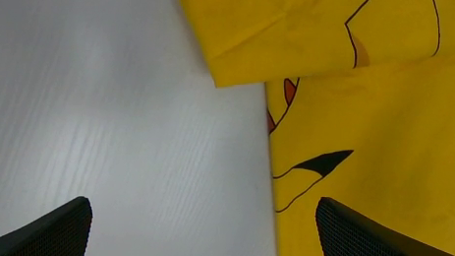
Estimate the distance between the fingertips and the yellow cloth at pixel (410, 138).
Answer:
28.9 cm
